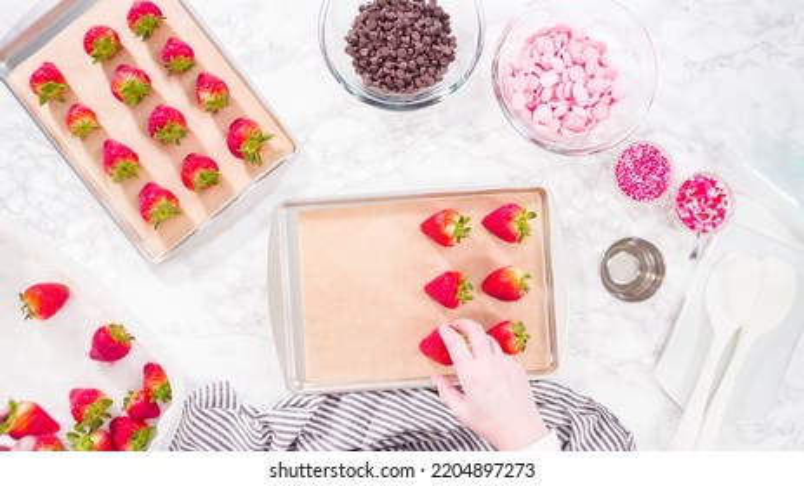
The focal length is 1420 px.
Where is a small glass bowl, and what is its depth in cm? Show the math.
Location: (724, 217)
Edge pixels: (671, 202), (733, 203)
Size in the image = sqrt((733 - 671)**2 + (203 - 202)**2) = 62 px
Physical size ~ 7.0 cm
Depth = focal length * physical size / size in the image = 1420 * 7.0 / 62 = 160.3 cm
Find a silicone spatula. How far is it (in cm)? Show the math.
Location: (724, 325)
Edge pixels: (683, 448), (744, 256)
Size in the image = sqrt((744 - 683)**2 + (448 - 256)**2) = 201 px
Physical size ~ 22.4 cm
Depth = focal length * physical size / size in the image = 1420 * 22.4 / 201 = 158.2 cm
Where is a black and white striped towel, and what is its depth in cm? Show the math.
Location: (375, 420)
Edge pixels: (181, 420), (619, 420)
Size in the image = 619 - 181 = 438 px
Physical size ~ 48.6 cm
Depth = focal length * physical size / size in the image = 1420 * 48.6 / 438 = 157.6 cm
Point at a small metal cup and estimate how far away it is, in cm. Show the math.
Location: (632, 269)
Edge pixels: (601, 266), (664, 273)
Size in the image = sqrt((664 - 601)**2 + (273 - 266)**2) = 63 px
Physical size ~ 7.1 cm
Depth = focal length * physical size / size in the image = 1420 * 7.1 / 63 = 160.0 cm
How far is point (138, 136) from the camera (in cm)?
157.6
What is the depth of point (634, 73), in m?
1.60
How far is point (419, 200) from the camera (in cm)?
156.4
